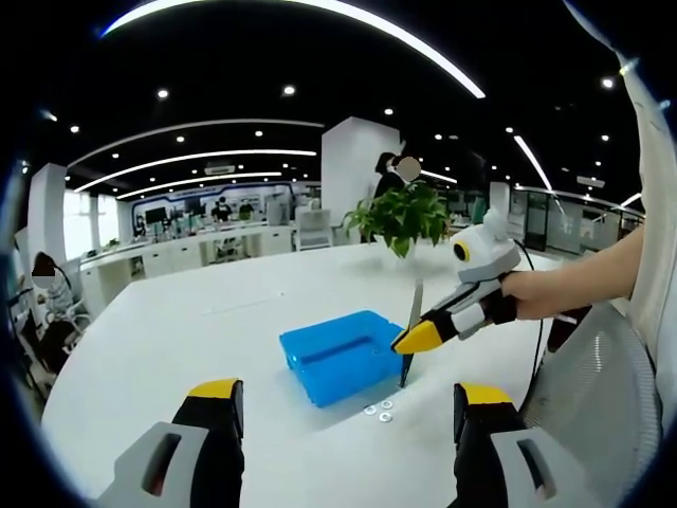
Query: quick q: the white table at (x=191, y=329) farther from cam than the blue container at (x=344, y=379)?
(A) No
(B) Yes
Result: (B) Yes
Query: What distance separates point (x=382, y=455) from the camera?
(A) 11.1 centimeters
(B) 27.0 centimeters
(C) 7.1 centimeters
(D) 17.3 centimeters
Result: (D) 17.3 centimeters
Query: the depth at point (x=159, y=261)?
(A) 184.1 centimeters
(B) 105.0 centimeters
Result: (A) 184.1 centimeters
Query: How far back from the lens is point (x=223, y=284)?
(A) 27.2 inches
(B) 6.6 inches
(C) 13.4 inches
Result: (A) 27.2 inches
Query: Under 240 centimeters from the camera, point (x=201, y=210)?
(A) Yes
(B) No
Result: (B) No
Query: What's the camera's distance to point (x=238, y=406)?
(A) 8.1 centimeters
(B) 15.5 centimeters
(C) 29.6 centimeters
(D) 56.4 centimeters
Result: (A) 8.1 centimeters
